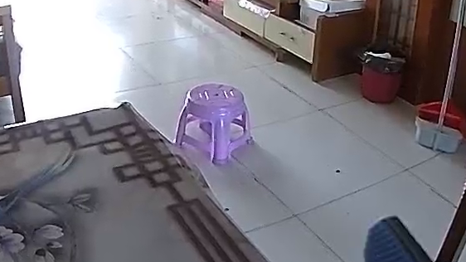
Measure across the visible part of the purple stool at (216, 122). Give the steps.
Physical size: about 26.2 cm
Opposite edges: (209, 146), (228, 85)
Size in pixels = sqrt((228 - 209)^2 + (146 - 85)^2) = 64 px
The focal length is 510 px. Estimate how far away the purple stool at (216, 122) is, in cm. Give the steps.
Depth = focal length * physical size / size in pixels = 510 * 26.2 / 64 = 208.8 cm
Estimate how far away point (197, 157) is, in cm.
202.5
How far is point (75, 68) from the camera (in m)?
2.85
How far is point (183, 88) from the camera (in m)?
2.62
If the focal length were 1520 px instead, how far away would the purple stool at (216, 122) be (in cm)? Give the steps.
Depth = focal length * physical size / size in pixels = 1520 * 26.2 / 64 = 622.2 cm
